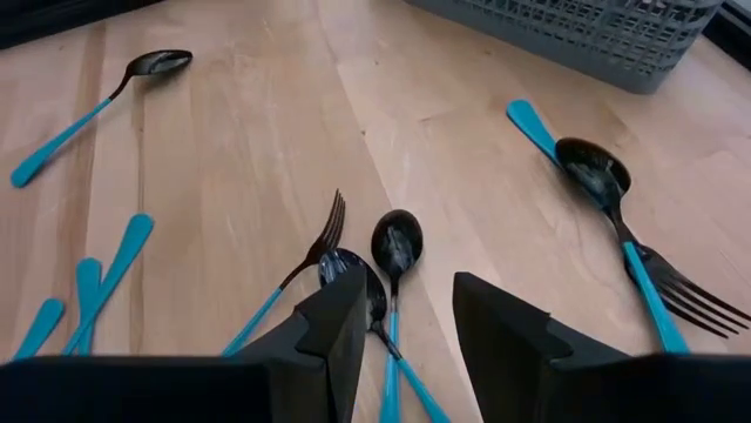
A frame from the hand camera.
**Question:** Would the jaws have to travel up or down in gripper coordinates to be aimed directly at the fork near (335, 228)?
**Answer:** down

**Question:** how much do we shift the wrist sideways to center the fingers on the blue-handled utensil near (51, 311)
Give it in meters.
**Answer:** left: 0.243 m

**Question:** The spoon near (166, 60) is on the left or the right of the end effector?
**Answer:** left

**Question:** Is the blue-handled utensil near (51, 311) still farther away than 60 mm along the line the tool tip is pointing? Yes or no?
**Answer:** yes

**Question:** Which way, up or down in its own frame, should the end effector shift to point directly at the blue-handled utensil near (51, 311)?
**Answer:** down

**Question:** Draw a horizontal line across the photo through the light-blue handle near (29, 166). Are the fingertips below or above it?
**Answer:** below

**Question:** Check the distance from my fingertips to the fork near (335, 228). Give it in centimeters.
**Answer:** 16.7 cm

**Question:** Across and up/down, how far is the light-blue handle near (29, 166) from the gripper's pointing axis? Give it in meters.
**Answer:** left: 0.324 m; down: 0.022 m

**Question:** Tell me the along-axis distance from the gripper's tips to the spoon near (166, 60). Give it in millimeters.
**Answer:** 310 mm

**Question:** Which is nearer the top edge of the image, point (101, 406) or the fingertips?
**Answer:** the fingertips

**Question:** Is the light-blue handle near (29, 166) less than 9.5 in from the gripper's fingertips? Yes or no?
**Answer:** no

